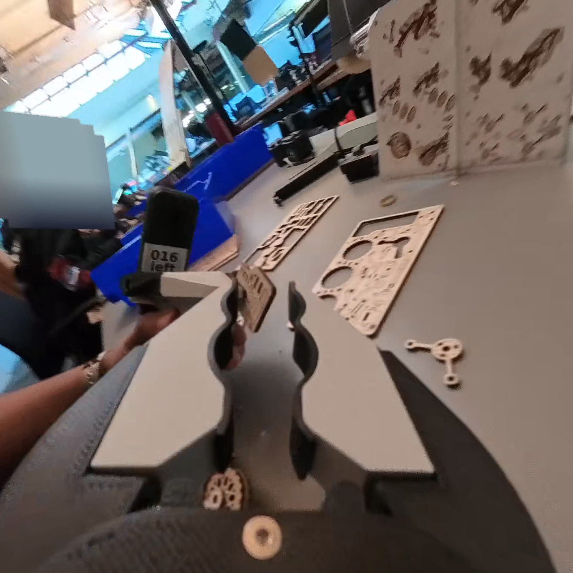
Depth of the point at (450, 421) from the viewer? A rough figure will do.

7 cm

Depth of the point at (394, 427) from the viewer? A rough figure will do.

7 cm

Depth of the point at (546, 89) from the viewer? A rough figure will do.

28 cm

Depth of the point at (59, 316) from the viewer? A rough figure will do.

115 cm

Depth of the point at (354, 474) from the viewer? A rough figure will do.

6 cm

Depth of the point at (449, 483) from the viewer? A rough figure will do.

6 cm

